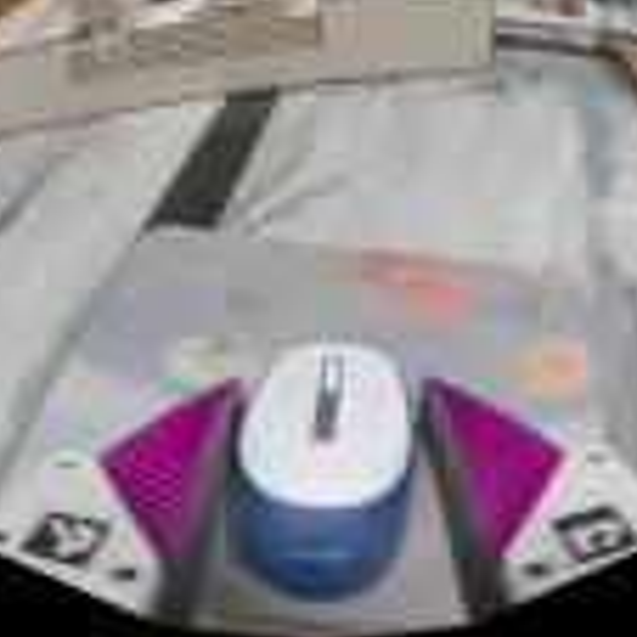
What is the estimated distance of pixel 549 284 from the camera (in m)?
0.250

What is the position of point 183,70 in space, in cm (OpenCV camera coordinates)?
(-12.2, -21.3, 38.3)

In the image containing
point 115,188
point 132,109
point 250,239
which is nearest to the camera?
point 250,239

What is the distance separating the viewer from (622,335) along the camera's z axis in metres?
0.226

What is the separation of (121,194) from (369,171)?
176 millimetres

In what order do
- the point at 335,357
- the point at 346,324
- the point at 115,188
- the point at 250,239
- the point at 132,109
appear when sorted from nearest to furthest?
the point at 335,357 → the point at 346,324 → the point at 250,239 → the point at 115,188 → the point at 132,109

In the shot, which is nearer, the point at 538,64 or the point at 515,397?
the point at 515,397

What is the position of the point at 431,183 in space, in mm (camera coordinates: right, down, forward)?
(75, -88, 313)

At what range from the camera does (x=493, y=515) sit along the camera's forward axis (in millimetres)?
96

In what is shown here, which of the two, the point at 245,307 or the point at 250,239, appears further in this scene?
the point at 250,239

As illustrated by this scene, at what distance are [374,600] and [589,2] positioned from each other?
0.717 m

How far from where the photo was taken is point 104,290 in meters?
0.265

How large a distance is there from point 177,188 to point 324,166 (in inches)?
4.09

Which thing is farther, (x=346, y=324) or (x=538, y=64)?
(x=538, y=64)

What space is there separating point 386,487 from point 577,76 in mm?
461

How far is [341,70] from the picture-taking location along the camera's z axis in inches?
15.77

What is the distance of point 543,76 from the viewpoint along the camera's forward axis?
414 millimetres

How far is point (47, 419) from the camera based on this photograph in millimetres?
211

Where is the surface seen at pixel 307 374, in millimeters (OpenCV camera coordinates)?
(-4, 23, 195)

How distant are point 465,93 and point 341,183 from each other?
0.175 m

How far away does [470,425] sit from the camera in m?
0.136

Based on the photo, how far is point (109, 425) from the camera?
0.211 m

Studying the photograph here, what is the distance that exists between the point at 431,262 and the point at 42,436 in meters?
0.222
